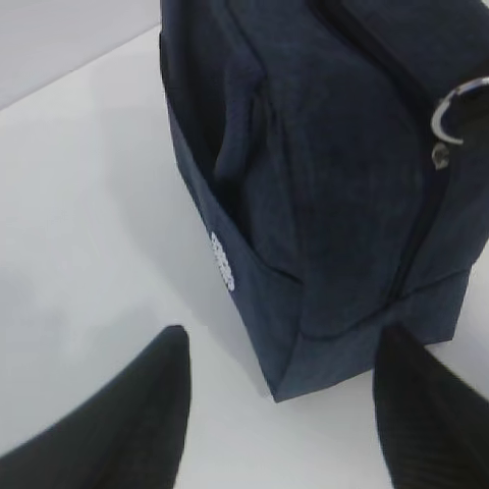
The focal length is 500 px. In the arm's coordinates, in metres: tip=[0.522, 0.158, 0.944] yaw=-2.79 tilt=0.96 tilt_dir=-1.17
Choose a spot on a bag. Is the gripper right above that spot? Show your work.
Bag: pixel (350, 223)
Where the gripper would land: (299, 478)
Offset right in the image: about 0.023 m
Offset up in the image: about 0.062 m
Image right, in the arm's axes = (cos(yaw), sin(yaw)) = (cos(-2.79), sin(-2.79)) = (-0.939, -0.344)
Image up, in the arm's axes = (-sin(yaw), cos(yaw)) = (0.344, -0.939)
Move = offset right * image right + offset up * image up = 0.023 * (-0.939, -0.344) + 0.062 * (0.344, -0.939) = (0.000, -0.066) m
Target = tip + move = (0.522, 0.158) + (0.000, -0.066) = (0.522, 0.092) m
Length of the move = sqrt(0.000^2 + (-0.066)^2) = 0.066 m
Lined up (within 0.02 m)? 0.066 >= 0.02, so no
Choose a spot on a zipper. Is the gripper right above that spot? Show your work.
Zipper: pixel (434, 187)
Where the gripper would land: (299, 478)
Offset right in the image: about 0.053 m
Offset up in the image: about 0.072 m
Image right, in the arm's axes = (cos(yaw), sin(yaw)) = (cos(-2.79), sin(-2.79)) = (-0.939, -0.344)
Image up, in the arm's axes = (-sin(yaw), cos(yaw)) = (0.344, -0.939)
Move = offset right * image right + offset up * image up = 0.053 * (-0.939, -0.344) + 0.072 * (0.344, -0.939) = (-0.025, -0.086) m
Target = tip + move = (0.522, 0.158) + (-0.025, -0.086) = (0.497, 0.072) m
Length of the move = sqrt((-0.025)^2 + (-0.086)^2) = 0.090 m
Lined up (within 0.02 m)? 0.090 >= 0.02, so no
